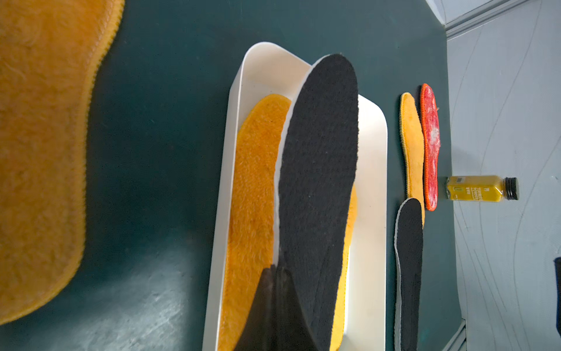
What's the camera depth reading for point (114, 169)? A rough figure will do. Reply in plain English.

Estimated at 116 millimetres.

Is the distance from the camera to point (75, 241) smaller than the distance from the camera to point (216, 188)? Write 1 for yes and 0 for no.

1

Tell me which of point (203, 312) and point (278, 277) is more distant from the lens. Reply in plain English.

Farther: point (203, 312)

So how far is point (203, 312) from point (66, 312)? A rough figure will do. Reply in plain English.

roughly 73 millimetres

Could you estimate how far point (171, 83) is from the camera? A rough figure will do. Reply in plain English.

The depth is 136 millimetres.

